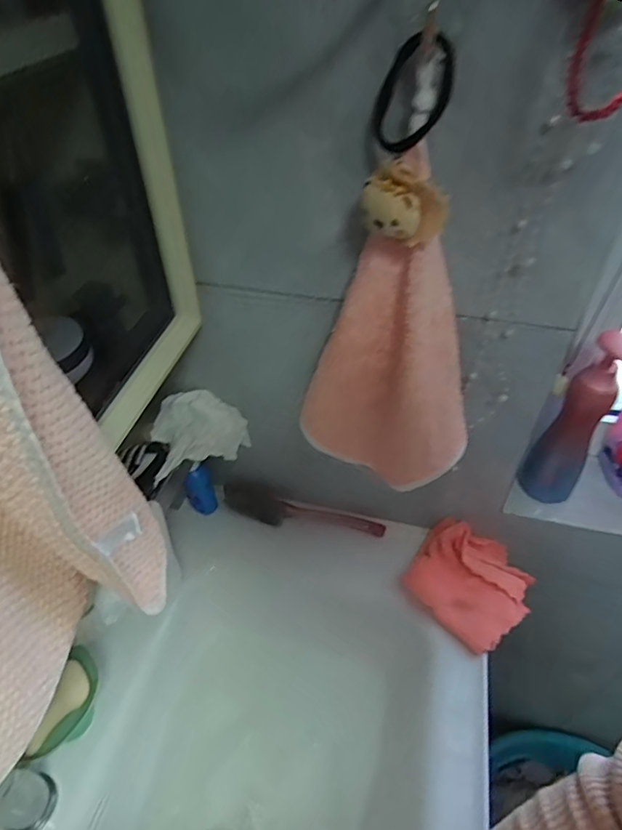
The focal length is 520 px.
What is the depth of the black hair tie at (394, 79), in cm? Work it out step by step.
Opposite edges: (444, 34), (387, 152)
Actual size parallel to the image plane ≈ 8.9 cm
Size in the image = sqrt((444 - 387)^2 + (152 - 34)^2) = 131 px
Depth = focal length * actual size / size in the image = 520 * 8.9 / 131 = 35.3 cm
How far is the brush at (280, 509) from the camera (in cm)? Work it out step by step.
Opposite edges: (225, 484), (382, 537)
Actual size parallel to the image plane ≈ 23.3 cm
Size in the image = sqrt((382 - 225)^2 + (537 - 484)^2) = 166 px
Depth = focal length * actual size / size in the image = 520 * 23.3 / 166 = 73.0 cm
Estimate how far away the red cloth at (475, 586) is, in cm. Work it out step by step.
Opposite edges: (426, 535), (518, 625)
Actual size parallel to the image plane ≈ 16.5 cm
Size in the image = sqrt((518 - 426)^2 + (625 - 535)^2) = 129 px
Depth = focal length * actual size / size in the image = 520 * 16.5 / 129 = 66.5 cm
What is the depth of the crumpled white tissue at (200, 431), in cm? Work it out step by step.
Opposite edges: (150, 440), (240, 412)
Actual size parallel to the image plane ≈ 11.5 cm
Size in the image = sqrt((240 - 150)^2 + (440 - 412)^2) = 94 px
Depth = focal length * actual size / size in the image = 520 * 11.5 / 94 = 63.6 cm
